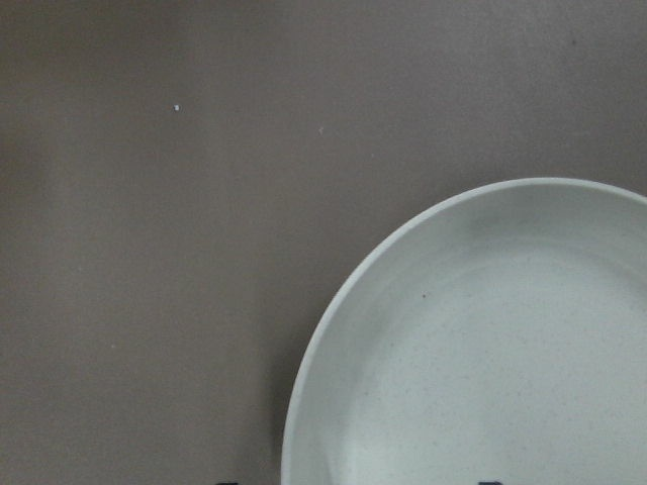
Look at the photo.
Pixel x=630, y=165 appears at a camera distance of 21 cm.
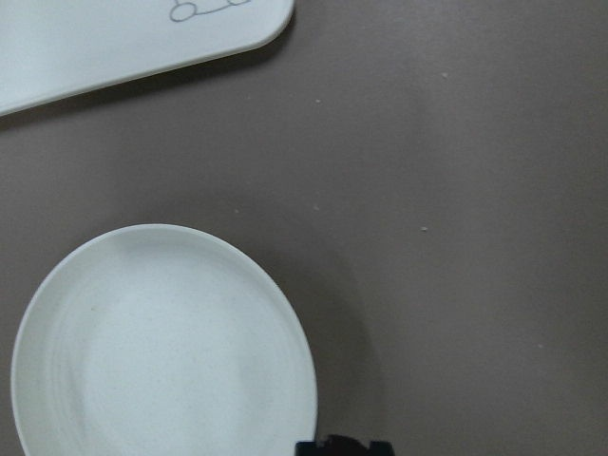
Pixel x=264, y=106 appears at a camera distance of 29 cm.
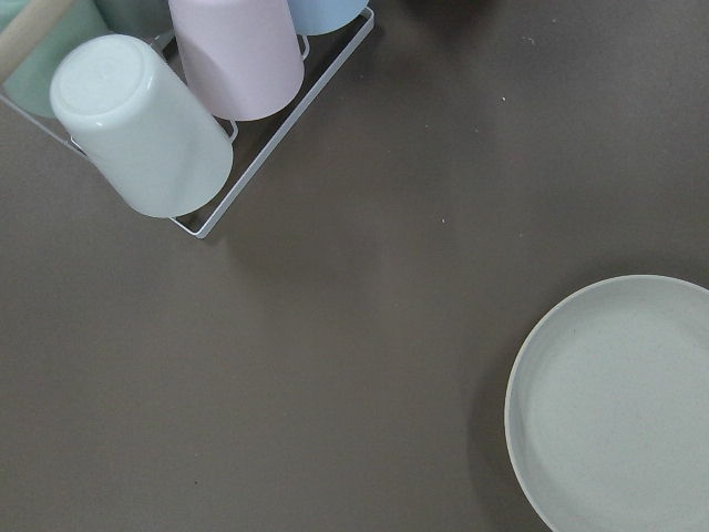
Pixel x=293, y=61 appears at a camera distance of 31 cm.
